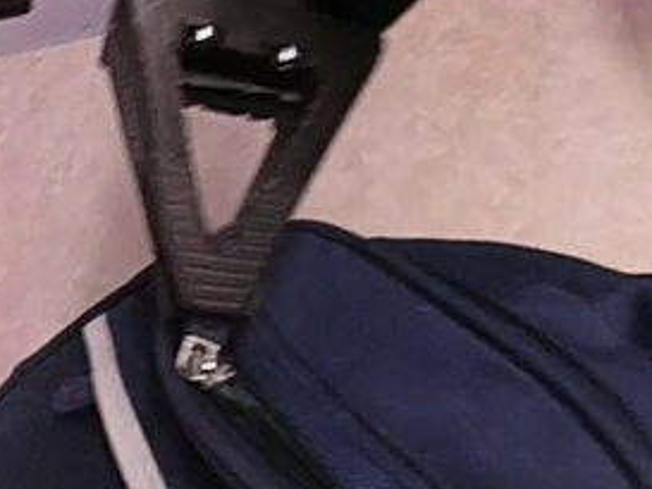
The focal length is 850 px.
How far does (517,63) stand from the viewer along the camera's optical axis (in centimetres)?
48.7

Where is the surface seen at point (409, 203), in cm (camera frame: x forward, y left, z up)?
(45.0, -4.5, 2.2)

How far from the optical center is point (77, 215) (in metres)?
0.527

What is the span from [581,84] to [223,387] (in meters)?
0.338

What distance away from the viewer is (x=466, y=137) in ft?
1.526

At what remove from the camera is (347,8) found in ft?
0.647

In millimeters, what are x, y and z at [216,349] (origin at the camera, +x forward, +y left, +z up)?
(198, 26, -25)

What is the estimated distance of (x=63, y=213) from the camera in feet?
1.743

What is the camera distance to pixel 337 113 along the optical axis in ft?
0.661

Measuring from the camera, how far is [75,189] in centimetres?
54.2

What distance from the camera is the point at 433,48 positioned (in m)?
0.516

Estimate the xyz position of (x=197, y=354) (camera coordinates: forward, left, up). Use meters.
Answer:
(0.197, 0.031, -0.026)

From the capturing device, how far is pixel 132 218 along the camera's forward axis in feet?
1.674

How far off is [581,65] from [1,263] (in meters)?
0.384
